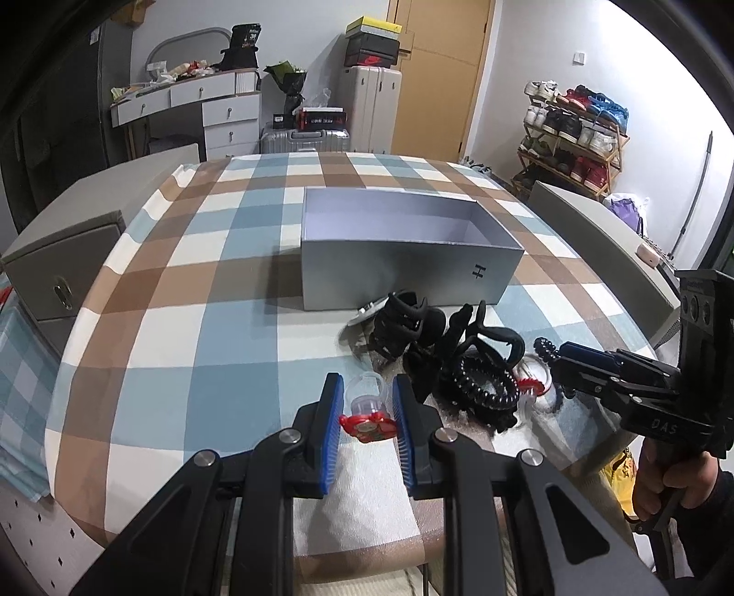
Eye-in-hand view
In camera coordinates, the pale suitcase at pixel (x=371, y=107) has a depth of 1.34 m.
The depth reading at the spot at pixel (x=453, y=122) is 1.97 m.
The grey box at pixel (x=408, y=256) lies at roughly 0.20 m from the camera.
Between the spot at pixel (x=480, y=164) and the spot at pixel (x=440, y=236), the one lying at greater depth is the spot at pixel (x=480, y=164).
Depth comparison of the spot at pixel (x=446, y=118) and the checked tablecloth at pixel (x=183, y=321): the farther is the spot at pixel (x=446, y=118).
